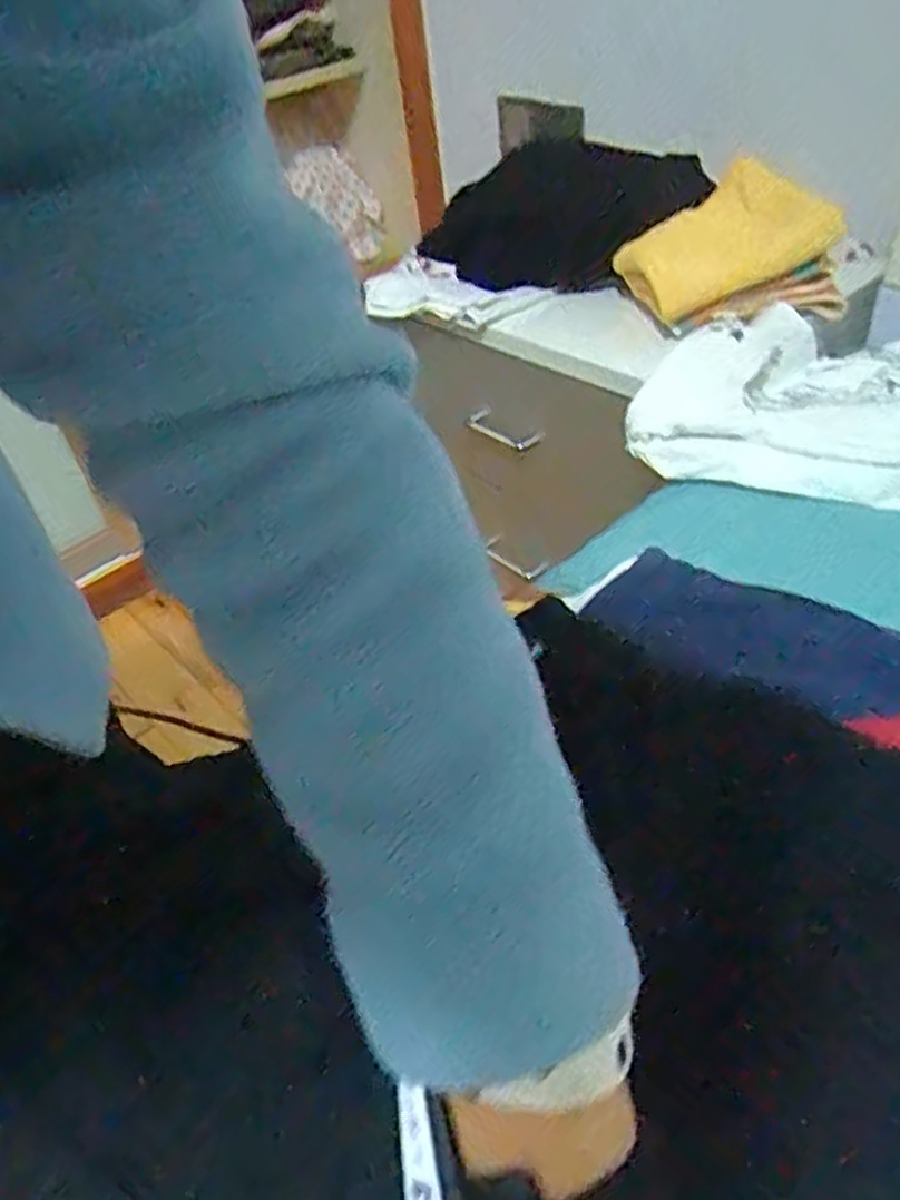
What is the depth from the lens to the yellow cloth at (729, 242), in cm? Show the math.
Opposite edges: (648, 311), (807, 189)
Actual size across the view ≈ 21.1 cm
Size in the image = √((807 − 648)² + (311 − 189)²) = 200 px
Focal length ≈ 800 px
Distance from the camera = focal length × actual size ÷ size in the image = 800 × 21.1 ÷ 200 = 84.4 cm
